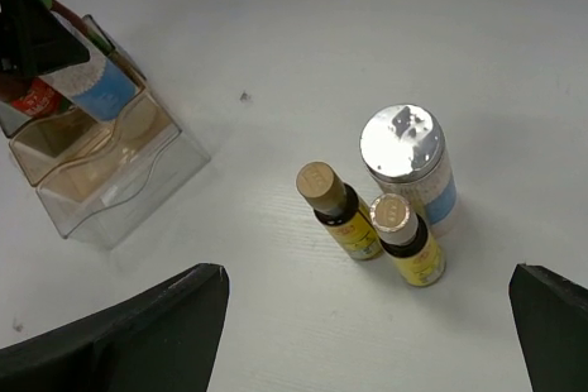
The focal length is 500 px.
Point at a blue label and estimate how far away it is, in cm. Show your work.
Position in the image: (110, 94)
Edge pixels: (88, 111), (123, 73)
Span in pixels = sqrt((123 - 88)**2 + (111 - 73)**2) = 52 px
Real span ~ 5.6 cm
Distance = focal length * real span / span in pixels = 500 * 5.6 / 52 = 53.8 cm
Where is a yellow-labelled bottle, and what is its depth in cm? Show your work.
Position in the image: (340, 210)
Edge pixels: (324, 225), (358, 196)
Span in pixels = sqrt((358 - 324)**2 + (225 - 196)**2) = 45 px
Real span ~ 3.3 cm
Distance = focal length * real span / span in pixels = 500 * 3.3 / 45 = 36.7 cm
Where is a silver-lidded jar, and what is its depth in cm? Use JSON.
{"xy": [402, 143], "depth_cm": 33.7}
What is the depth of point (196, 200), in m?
0.539
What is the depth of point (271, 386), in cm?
45.0
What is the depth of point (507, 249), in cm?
44.1
